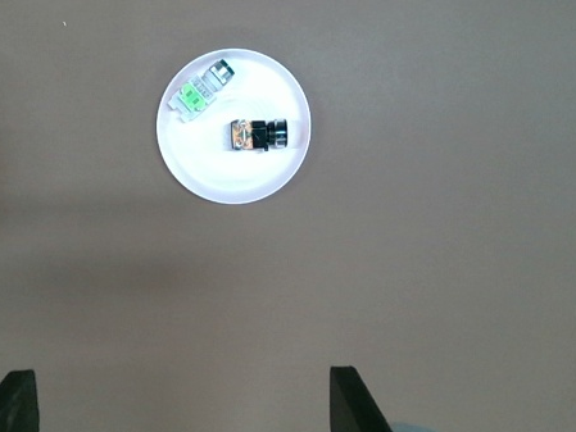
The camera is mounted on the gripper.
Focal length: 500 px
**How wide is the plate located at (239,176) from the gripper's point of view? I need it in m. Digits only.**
0.185

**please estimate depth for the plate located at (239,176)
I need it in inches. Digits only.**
24.3

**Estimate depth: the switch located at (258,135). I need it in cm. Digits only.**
58.9

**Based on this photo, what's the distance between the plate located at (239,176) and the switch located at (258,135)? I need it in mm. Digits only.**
59

